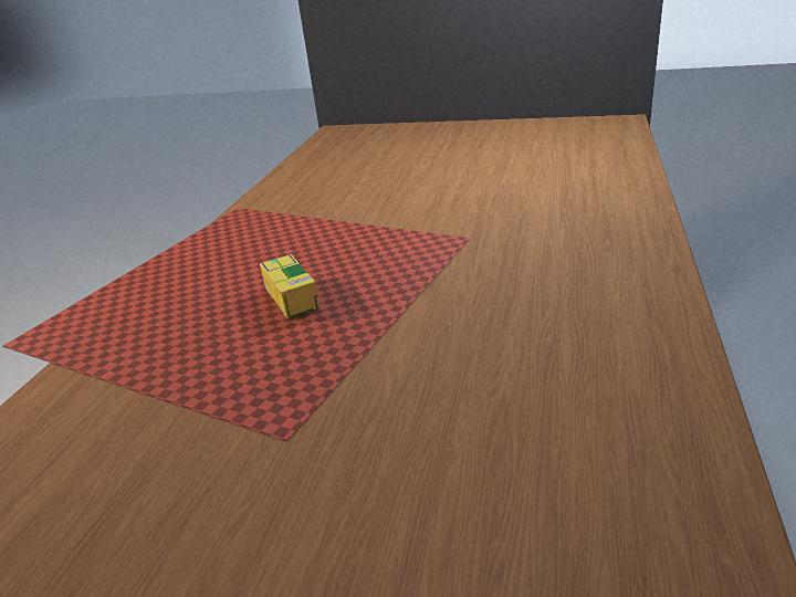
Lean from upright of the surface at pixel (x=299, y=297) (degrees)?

0

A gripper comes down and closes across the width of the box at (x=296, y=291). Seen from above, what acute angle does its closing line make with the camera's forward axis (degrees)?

63

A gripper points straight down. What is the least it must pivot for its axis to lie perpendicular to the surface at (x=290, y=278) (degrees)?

0

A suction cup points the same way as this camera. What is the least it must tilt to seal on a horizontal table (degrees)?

59

